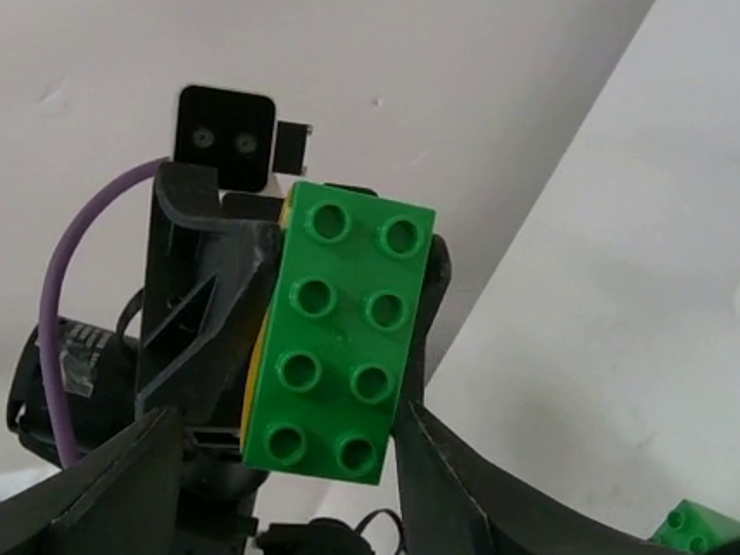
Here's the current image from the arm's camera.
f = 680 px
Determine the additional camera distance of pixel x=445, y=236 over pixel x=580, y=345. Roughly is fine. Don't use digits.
Two hundred twenty-five millimetres
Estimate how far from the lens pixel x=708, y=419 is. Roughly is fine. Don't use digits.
Three hundred seventy-five millimetres
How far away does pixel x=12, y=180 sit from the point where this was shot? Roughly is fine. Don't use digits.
Six hundred seven millimetres
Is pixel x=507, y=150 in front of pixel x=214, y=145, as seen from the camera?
No
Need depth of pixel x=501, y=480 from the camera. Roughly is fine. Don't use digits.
Ninety-seven millimetres
